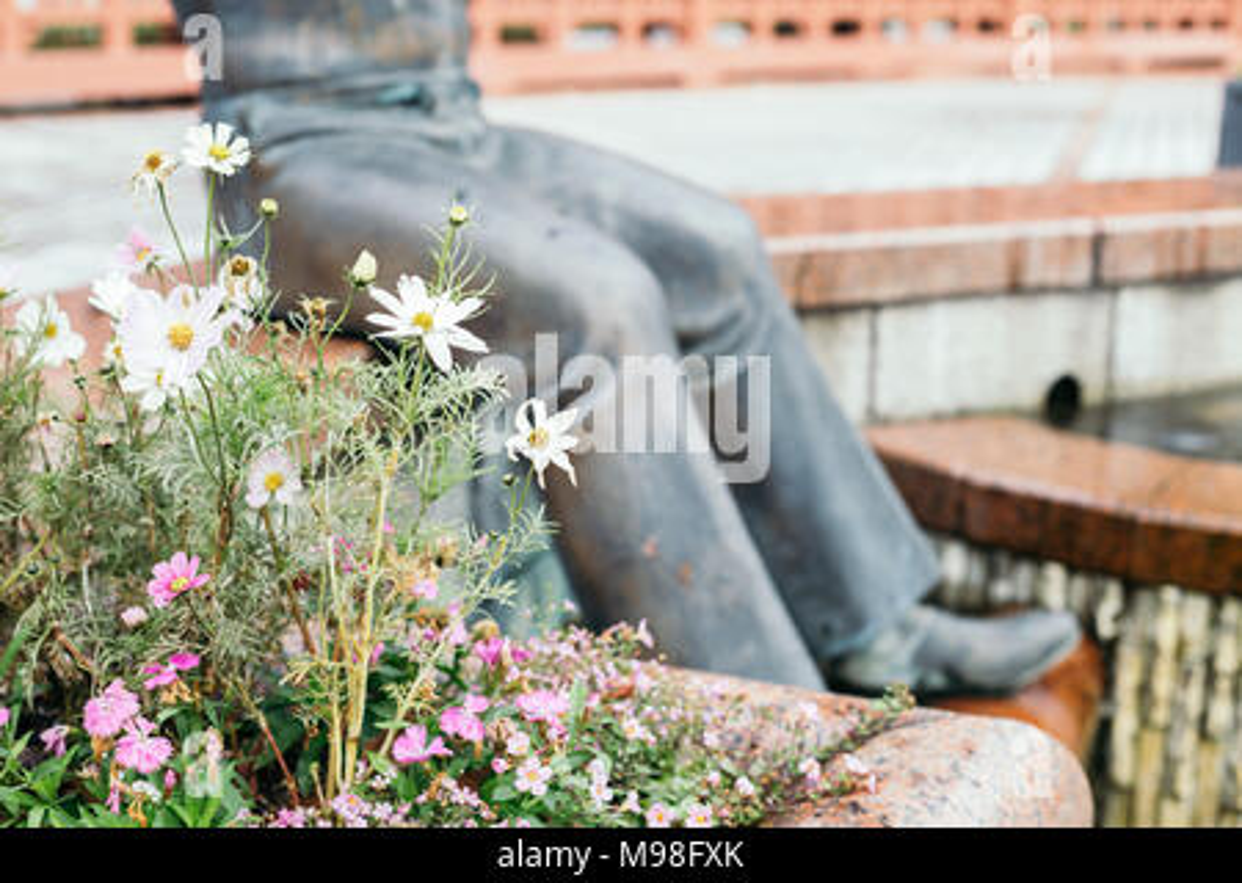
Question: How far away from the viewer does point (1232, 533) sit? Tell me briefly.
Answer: Depth: 205 cm.

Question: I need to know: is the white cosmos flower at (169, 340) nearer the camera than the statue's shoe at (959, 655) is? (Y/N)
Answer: Y

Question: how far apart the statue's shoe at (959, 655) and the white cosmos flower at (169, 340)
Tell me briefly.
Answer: They're about 102 cm apart.

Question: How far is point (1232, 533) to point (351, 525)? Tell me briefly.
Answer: Estimated: 111 cm.

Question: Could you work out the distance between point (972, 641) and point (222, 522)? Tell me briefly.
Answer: Looks like 95 cm.

